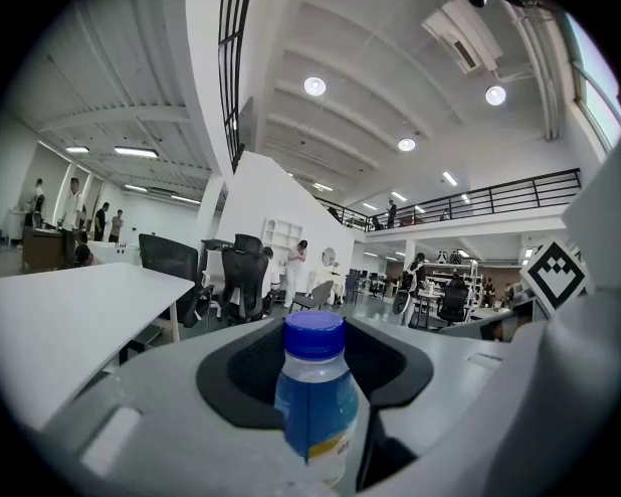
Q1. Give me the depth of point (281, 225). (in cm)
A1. approximately 389.0 centimeters

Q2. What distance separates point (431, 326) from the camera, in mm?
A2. approximately 2711 millimeters

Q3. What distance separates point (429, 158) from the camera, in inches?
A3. approximately 184.3 inches

